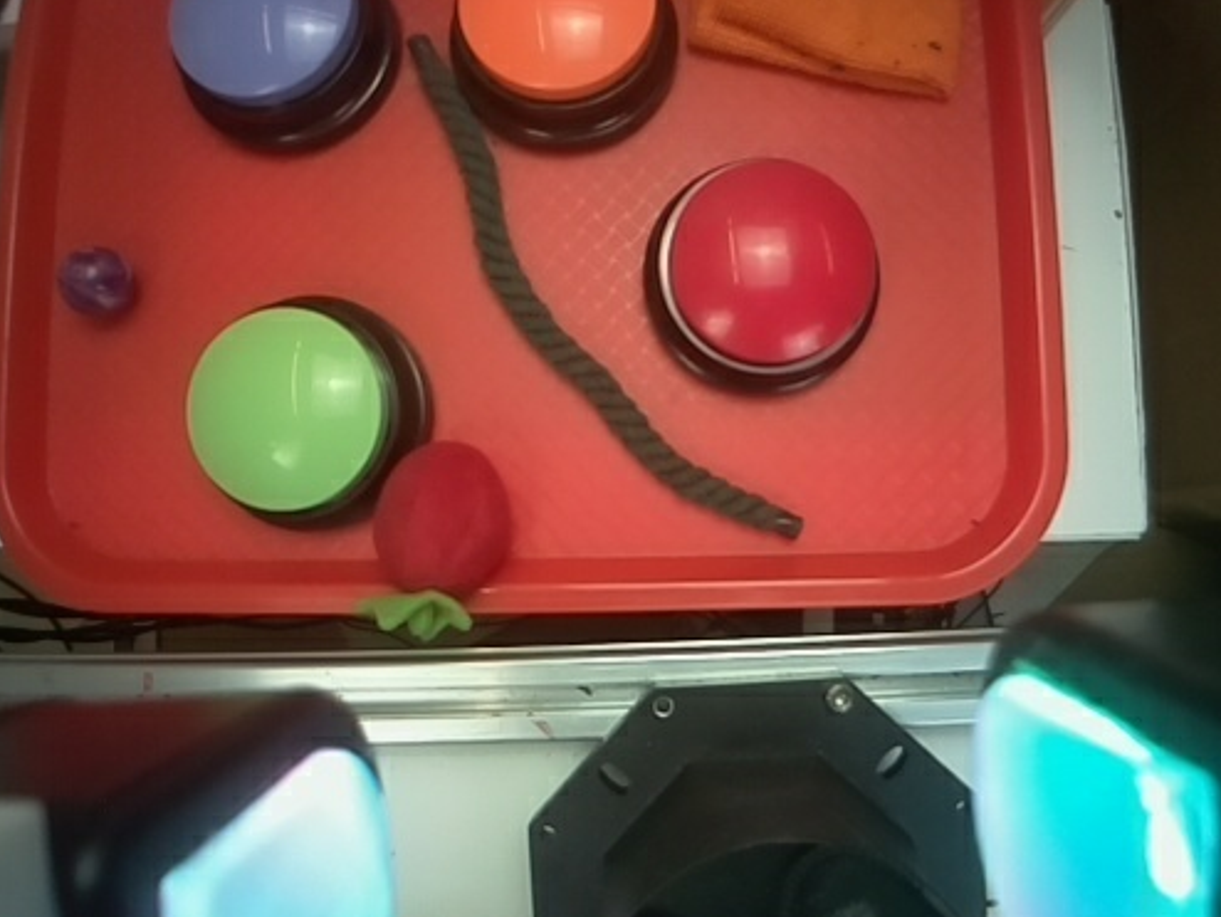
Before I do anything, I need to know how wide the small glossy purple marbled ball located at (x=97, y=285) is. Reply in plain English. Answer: Looks like 2.6 cm.
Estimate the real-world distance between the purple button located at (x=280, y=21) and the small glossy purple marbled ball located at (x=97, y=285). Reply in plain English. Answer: Approximately 11.6 cm.
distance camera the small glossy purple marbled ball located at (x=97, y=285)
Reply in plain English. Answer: 28.4 cm, roughly.
